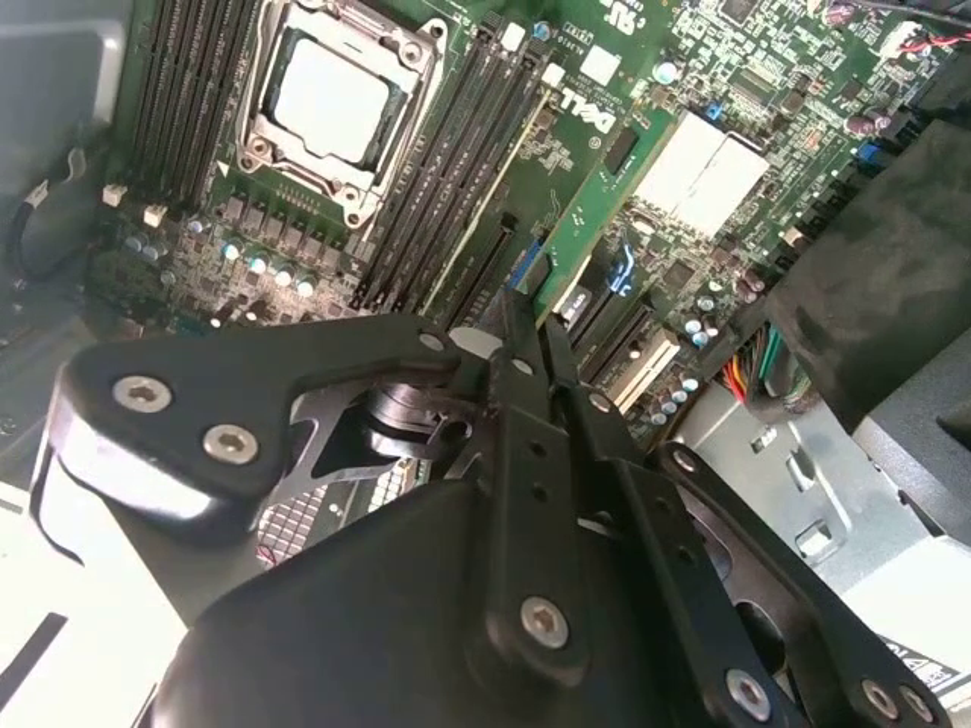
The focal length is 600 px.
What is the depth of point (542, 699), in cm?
6.2
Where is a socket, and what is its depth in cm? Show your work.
Position in the image: (326, 100)
Edge pixels: (247, 88), (417, 128)
Apparent span = sqrt((417 - 247)^2 + (128 - 88)^2) = 175 px
Real span: about 7.7 cm
Distance = focal length * real span / apparent span = 600 * 7.7 / 175 = 26.4 cm
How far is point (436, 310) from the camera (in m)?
0.321
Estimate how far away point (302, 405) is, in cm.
9.2
